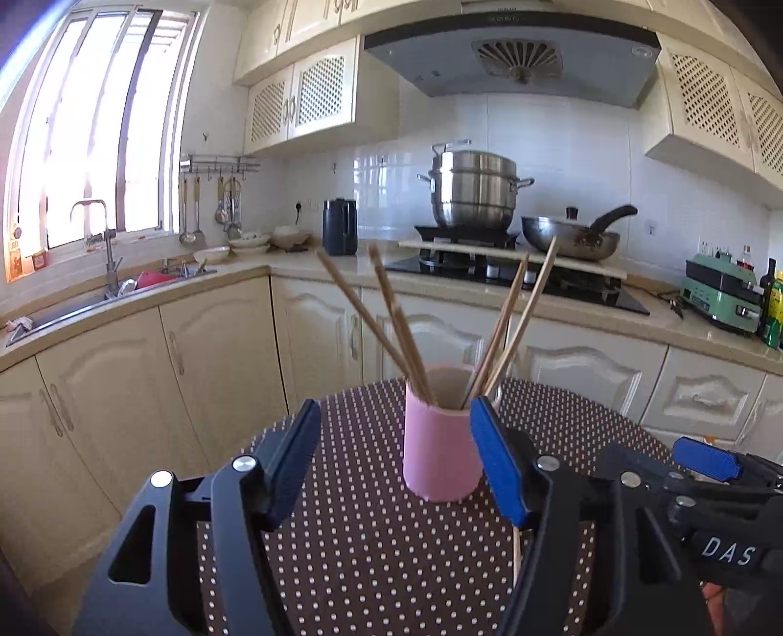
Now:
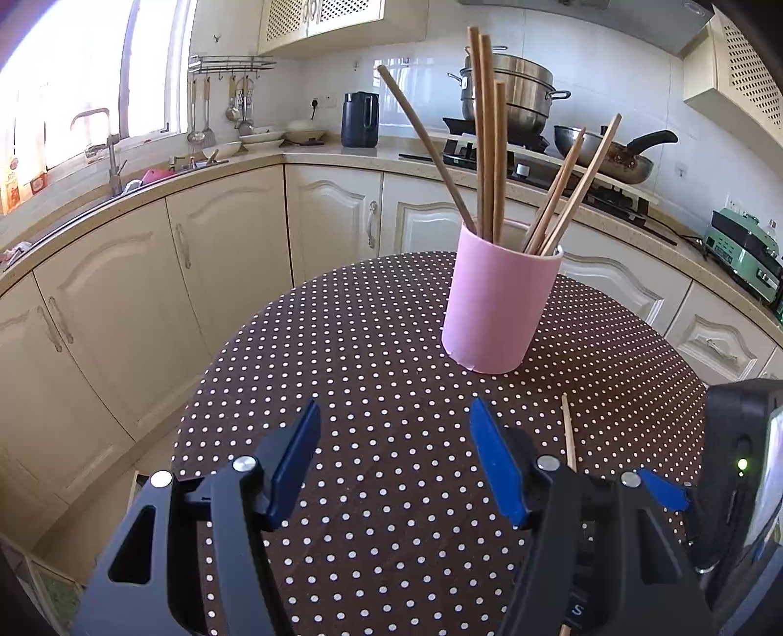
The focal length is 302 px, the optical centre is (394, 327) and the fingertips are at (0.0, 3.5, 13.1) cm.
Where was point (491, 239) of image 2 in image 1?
[429, 402]
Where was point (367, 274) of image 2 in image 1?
[340, 408]
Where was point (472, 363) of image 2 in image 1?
[427, 494]
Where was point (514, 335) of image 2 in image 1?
[461, 471]
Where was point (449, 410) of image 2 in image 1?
[405, 535]
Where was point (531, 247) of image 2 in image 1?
[473, 393]
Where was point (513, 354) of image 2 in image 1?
[464, 484]
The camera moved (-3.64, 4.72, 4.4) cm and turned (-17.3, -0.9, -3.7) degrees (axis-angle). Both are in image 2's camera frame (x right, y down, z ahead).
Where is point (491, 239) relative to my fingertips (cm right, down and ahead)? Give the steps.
Same point in image 1: (429, 402)
Lens distortion: too large to triangulate
Depth ≈ 18.5 cm
Right of the camera ≈ 6.4 cm
Down from the camera ≈ -5.7 cm
From the fingertips = (right, down, depth) - fingertips = (6.4, -5.7, 18.5) - (0.0, 3.5, 13.1) = (6.4, -9.2, 5.4) cm
Is that point where the fingertips would close? no
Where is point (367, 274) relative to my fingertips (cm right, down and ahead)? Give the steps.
Same point in image 1: (340, 408)
Lens distortion: too large to triangulate
Depth ≈ 36.1 cm
Right of the camera ≈ -3.3 cm
Down from the camera ≈ -6.5 cm
From the fingertips = (right, down, depth) - fingertips = (-3.3, -6.5, 36.1) - (0.0, 3.5, 13.1) = (-3.3, -10.0, 23.0) cm
Is that point where the fingertips would close? no
